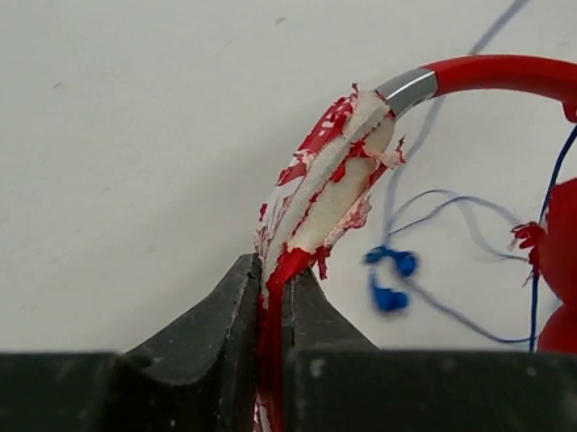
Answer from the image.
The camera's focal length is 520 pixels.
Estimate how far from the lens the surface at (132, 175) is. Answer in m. Roughly 0.402 meters from the viewpoint.
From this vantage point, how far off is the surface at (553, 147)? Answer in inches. That's 16.8 inches.
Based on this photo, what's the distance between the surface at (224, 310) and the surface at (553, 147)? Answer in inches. 16.1 inches
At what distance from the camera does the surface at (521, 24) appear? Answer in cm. It's roughly 49.4 centimeters from the lens.
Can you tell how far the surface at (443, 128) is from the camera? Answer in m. 0.432 meters, roughly.
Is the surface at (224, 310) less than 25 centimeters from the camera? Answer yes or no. Yes
